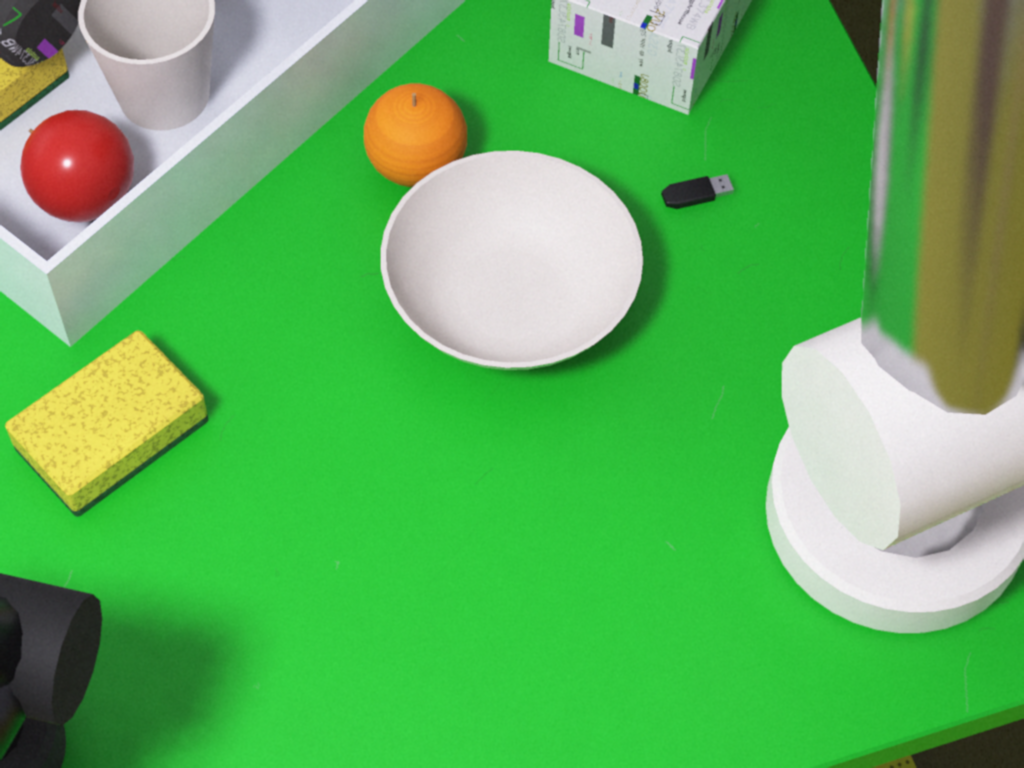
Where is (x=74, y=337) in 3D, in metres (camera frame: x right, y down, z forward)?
(-0.251, -0.027, 1.142)

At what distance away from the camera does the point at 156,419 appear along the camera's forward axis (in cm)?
108.7

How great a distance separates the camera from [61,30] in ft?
3.91

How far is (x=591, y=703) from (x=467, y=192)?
318 mm

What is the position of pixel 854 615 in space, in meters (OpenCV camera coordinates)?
(0.181, 0.123, 1.053)

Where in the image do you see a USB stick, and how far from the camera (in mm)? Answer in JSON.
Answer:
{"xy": [696, 191], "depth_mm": 1200}

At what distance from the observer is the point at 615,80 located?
1.24 metres

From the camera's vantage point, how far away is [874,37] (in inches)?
63.03

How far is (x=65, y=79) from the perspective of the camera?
4.063 ft

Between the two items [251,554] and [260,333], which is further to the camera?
[260,333]

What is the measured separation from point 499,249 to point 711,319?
132 mm

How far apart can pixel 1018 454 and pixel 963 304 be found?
0.11 metres

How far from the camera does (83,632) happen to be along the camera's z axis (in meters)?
0.86

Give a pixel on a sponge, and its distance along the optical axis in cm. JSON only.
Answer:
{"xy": [107, 423], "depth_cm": 108.6}

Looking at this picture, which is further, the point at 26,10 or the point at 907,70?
the point at 26,10

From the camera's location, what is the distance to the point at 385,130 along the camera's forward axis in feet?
3.82

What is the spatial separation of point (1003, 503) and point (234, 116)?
0.48 meters

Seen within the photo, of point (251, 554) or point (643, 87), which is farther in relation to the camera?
point (643, 87)

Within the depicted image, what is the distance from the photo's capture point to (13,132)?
1219 millimetres
